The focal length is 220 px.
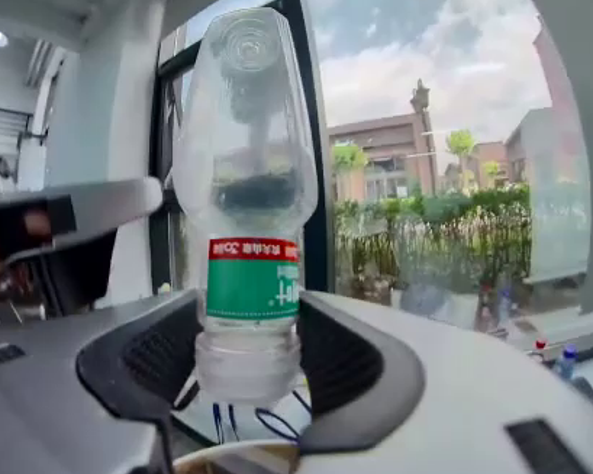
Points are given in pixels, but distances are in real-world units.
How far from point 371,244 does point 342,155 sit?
0.971 ft

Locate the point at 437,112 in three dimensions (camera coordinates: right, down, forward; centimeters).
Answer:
(43.1, -33.5, 54.1)

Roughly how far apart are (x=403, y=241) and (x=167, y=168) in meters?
1.176

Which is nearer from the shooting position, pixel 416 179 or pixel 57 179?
pixel 416 179

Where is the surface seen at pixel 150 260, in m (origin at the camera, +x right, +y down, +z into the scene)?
(-0.785, 0.160, 1.041)

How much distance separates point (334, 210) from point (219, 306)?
66.9 centimetres

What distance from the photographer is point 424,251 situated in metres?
0.657

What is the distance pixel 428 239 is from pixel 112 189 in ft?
2.444

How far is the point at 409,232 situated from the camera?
2.170 feet

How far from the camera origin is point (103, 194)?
0.085 meters

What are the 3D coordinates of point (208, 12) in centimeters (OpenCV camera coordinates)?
(-43.4, -122.9, 73.6)

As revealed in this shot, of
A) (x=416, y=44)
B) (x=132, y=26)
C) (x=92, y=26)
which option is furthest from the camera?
(x=92, y=26)

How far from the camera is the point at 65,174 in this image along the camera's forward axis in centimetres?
109.1

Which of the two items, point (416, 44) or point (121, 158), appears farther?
point (121, 158)

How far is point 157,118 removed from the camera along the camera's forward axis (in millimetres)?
942

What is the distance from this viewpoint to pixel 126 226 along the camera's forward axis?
89.5 cm

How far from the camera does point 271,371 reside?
0.273ft

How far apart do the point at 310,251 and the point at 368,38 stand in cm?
73.5

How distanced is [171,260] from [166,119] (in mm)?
836

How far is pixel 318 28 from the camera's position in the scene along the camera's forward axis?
0.582 meters

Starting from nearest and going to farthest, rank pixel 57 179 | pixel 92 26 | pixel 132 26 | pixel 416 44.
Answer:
pixel 416 44
pixel 132 26
pixel 92 26
pixel 57 179

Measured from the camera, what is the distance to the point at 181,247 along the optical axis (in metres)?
1.203

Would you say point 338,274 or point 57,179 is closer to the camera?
point 338,274
